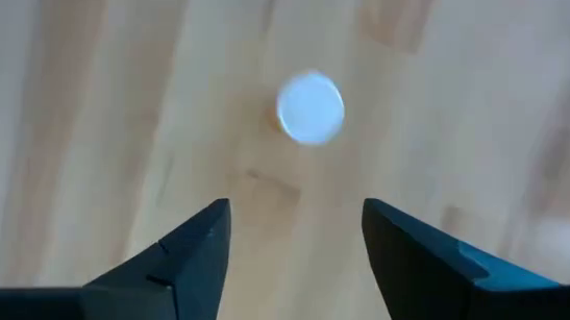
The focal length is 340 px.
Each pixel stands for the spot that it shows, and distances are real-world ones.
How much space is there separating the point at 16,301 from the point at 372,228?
84 millimetres

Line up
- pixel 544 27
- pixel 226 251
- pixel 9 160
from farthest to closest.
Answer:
1. pixel 544 27
2. pixel 9 160
3. pixel 226 251

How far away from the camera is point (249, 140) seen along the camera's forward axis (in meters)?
0.188

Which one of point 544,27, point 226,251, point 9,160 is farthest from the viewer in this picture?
point 544,27

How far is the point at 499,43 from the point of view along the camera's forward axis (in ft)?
0.646

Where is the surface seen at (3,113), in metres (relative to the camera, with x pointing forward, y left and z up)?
(0.173, 0.148, 0.025)

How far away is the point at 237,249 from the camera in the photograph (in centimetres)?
19.3

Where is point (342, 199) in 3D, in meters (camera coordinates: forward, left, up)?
(0.197, -0.033, -0.023)

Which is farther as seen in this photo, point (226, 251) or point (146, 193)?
point (146, 193)

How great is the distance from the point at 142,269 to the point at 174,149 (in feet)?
0.424

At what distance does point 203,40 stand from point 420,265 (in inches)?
6.11

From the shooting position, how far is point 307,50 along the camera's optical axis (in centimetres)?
18.7

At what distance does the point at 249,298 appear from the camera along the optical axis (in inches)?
7.74

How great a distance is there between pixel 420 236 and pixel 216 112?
13.4 cm

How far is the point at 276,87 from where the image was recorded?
18.7cm

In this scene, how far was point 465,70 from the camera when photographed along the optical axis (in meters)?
0.197

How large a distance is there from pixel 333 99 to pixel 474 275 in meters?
0.080

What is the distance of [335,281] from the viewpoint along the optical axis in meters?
0.201

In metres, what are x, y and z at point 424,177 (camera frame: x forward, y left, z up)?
(0.200, -0.081, -0.010)

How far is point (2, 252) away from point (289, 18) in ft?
0.664

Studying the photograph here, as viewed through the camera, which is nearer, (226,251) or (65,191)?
(226,251)

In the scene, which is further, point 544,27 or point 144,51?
point 544,27

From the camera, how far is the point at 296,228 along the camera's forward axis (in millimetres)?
196
